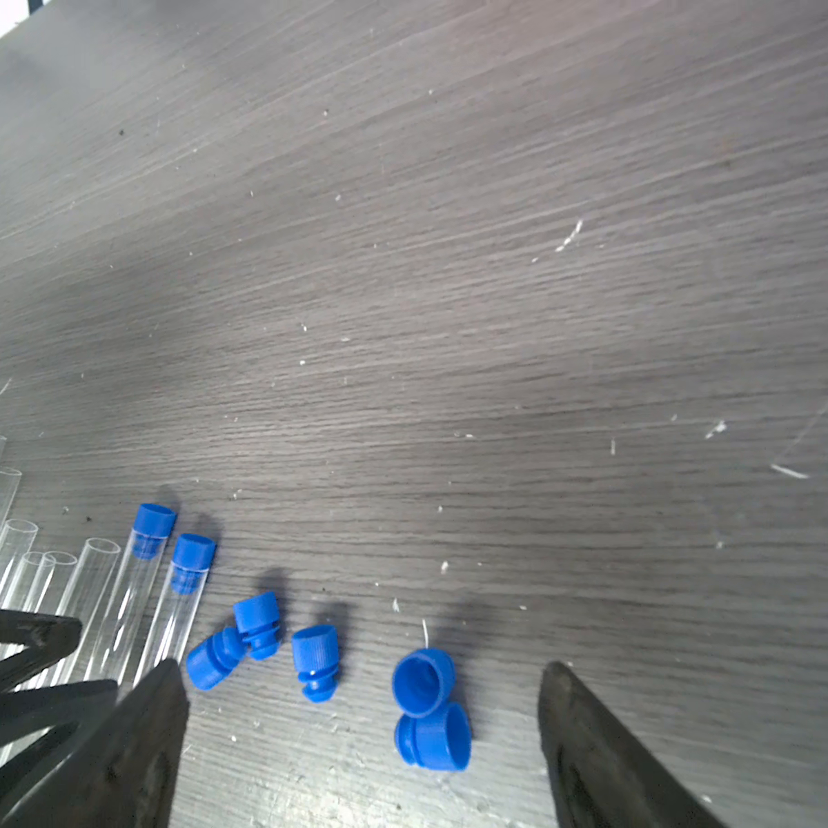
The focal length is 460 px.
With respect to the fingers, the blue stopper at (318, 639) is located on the left.
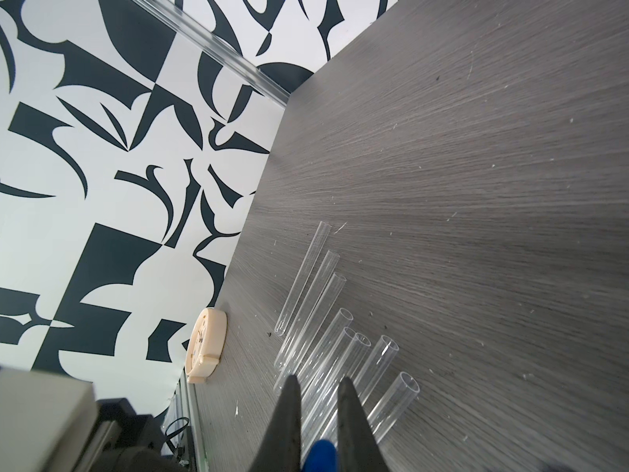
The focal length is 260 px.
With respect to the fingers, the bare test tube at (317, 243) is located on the left.
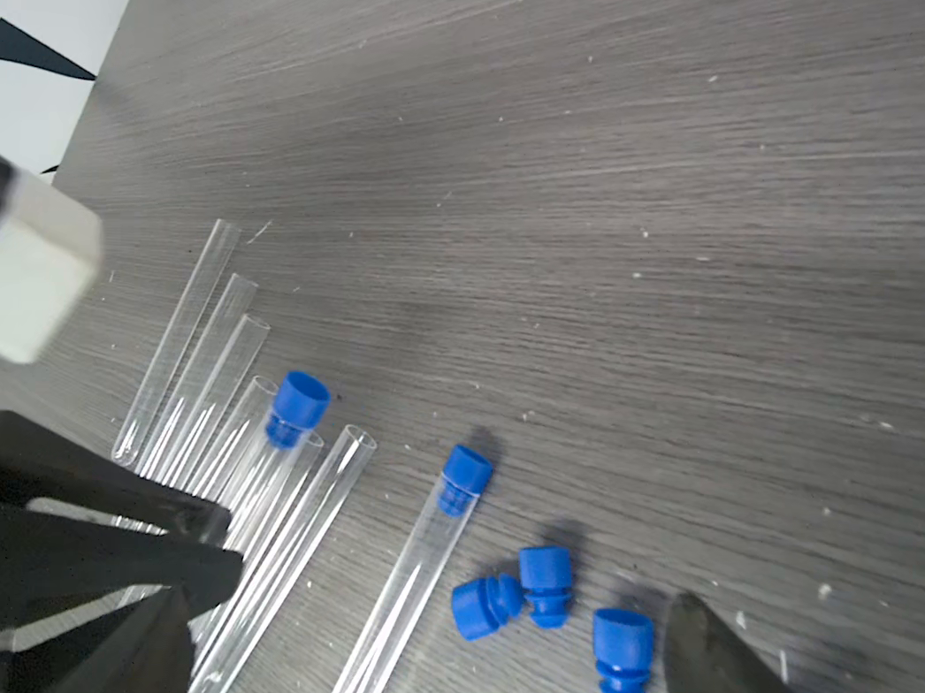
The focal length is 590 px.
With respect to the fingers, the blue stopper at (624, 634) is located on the right.
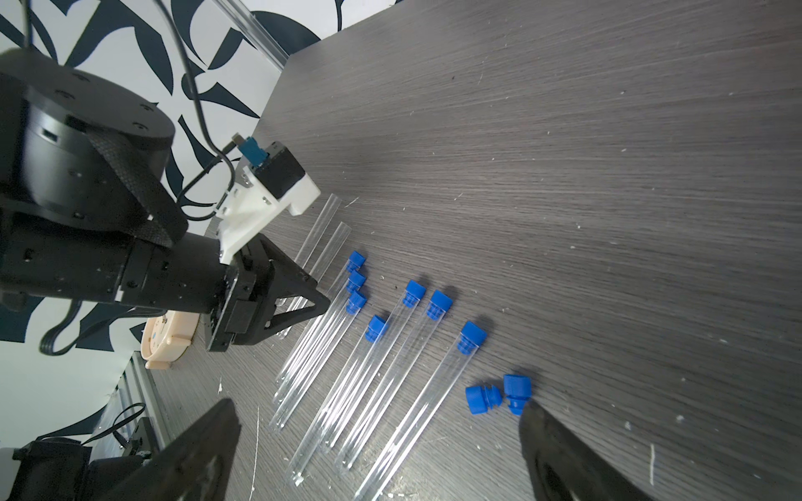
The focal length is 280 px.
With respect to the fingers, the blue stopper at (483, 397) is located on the right.
